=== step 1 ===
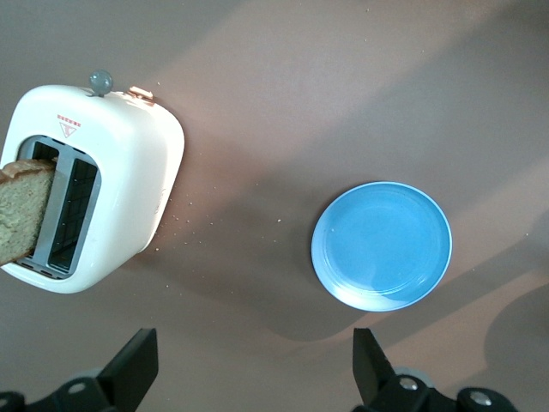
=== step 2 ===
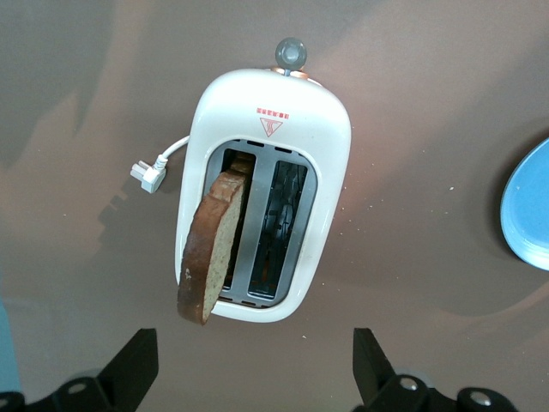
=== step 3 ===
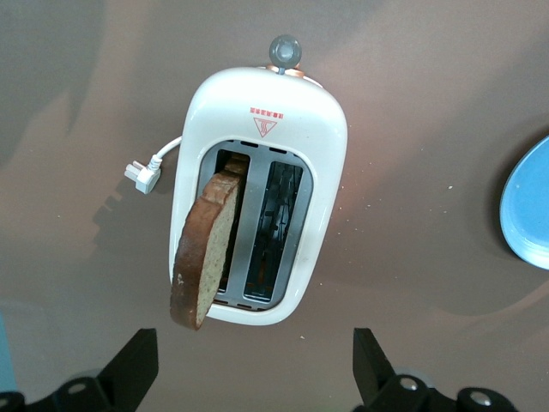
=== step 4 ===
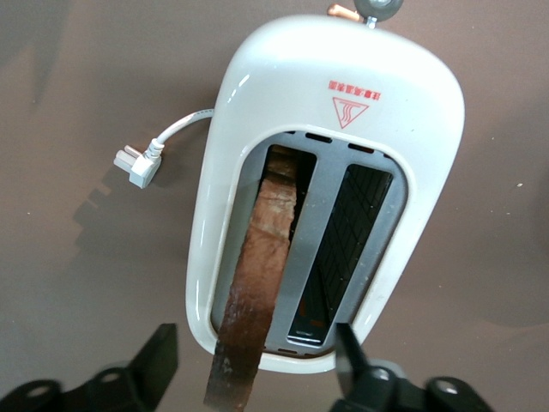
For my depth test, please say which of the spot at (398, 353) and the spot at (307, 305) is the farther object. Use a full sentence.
Of the spot at (398, 353) and the spot at (307, 305), the more distant from the viewpoint is the spot at (398, 353).

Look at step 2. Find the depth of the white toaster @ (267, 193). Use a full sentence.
The camera is separated from the white toaster @ (267, 193) by 27.1 cm.

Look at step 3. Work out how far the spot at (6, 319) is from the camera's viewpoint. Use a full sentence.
From where the picture was taken, the spot at (6, 319) is about 52.7 cm away.

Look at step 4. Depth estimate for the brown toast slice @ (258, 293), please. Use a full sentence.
By my estimate, the brown toast slice @ (258, 293) is 12.5 cm from the camera.

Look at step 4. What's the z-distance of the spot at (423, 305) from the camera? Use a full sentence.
Looking through the camera, the spot at (423, 305) is about 41.5 cm away.

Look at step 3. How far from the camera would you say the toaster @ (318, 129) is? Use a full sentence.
From the lens, the toaster @ (318, 129) is about 23.9 cm away.

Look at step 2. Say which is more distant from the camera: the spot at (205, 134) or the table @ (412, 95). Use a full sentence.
Between the table @ (412, 95) and the spot at (205, 134), the one that lies farther from the camera is the table @ (412, 95).

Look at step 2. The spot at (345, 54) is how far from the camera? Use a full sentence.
The image puts the spot at (345, 54) at a depth of 37.3 cm.

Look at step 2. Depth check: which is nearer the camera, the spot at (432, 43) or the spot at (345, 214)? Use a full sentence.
Measured from the camera, the closer of the spot at (432, 43) and the spot at (345, 214) is the spot at (432, 43).

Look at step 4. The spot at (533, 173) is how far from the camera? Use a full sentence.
The scene depth at the spot at (533, 173) is 33.7 cm.

